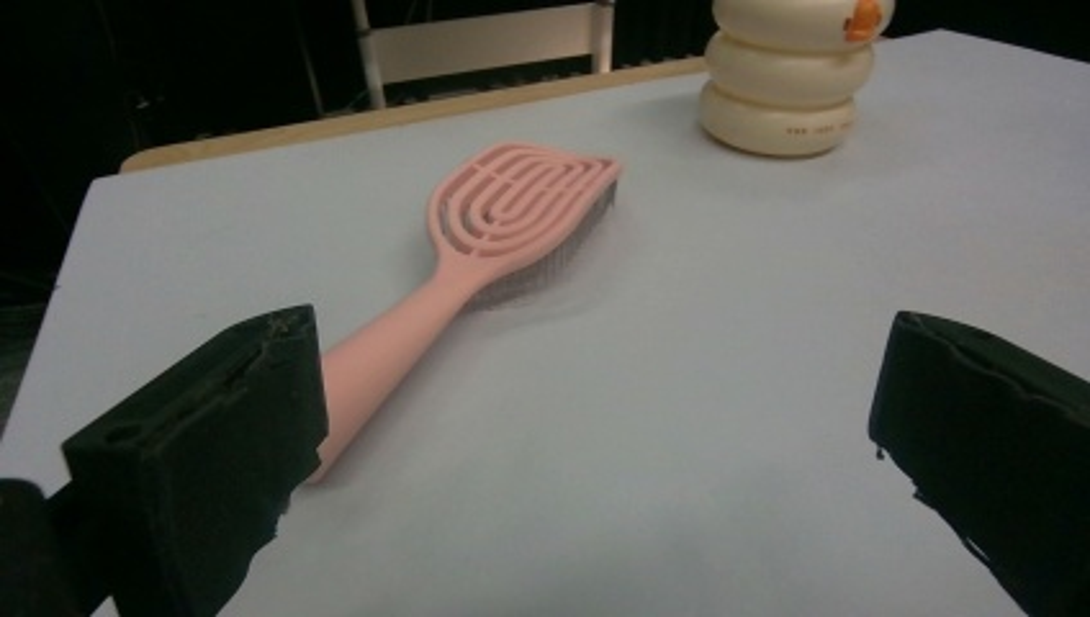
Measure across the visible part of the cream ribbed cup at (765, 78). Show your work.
Physical size ≈ 9.3 cm
Opposite edges: (710, 78), (867, 78)
Apparent size = 867 − 710 = 157 px
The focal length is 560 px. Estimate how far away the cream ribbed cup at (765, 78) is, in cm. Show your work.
Depth = focal length × physical size ÷ apparent size = 560 × 9.3 ÷ 157 = 33.2 cm
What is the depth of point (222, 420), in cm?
6.3
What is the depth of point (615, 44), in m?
1.980
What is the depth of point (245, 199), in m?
0.335
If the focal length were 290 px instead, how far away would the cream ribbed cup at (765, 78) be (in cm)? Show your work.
Depth = focal length × physical size ÷ apparent size = 290 × 9.3 ÷ 157 = 17.2 cm
